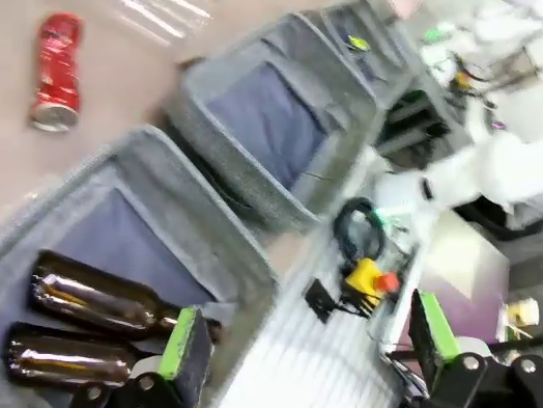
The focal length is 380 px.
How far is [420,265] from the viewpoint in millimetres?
929

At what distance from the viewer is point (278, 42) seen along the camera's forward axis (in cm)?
57.8

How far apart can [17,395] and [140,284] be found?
6.13 inches

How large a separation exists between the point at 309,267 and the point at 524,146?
0.520m

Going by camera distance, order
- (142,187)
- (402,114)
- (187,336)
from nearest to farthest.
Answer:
(187,336) → (142,187) → (402,114)

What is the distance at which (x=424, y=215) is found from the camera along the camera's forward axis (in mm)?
877

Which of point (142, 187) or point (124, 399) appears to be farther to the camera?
point (142, 187)

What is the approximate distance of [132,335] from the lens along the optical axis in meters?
0.307

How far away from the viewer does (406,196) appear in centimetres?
86.8

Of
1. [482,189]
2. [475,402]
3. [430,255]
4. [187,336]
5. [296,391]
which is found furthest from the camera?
[430,255]

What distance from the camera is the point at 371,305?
760 mm

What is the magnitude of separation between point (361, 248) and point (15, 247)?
70.5 cm

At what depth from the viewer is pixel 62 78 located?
0.314 m

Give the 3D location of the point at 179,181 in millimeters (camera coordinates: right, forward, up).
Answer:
(-89, 357, 22)

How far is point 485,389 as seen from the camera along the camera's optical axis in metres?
0.088

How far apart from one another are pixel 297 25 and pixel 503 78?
82.64 inches

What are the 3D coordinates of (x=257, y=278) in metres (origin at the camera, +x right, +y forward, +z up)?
(-0.015, 0.399, -0.080)

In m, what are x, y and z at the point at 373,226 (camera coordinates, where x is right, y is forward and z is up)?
(0.245, 0.879, -0.055)

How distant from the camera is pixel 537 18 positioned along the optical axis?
1.244m

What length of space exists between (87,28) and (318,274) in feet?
1.970

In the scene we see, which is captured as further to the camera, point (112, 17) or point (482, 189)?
point (482, 189)

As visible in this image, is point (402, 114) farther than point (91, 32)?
Yes

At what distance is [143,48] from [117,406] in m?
0.449
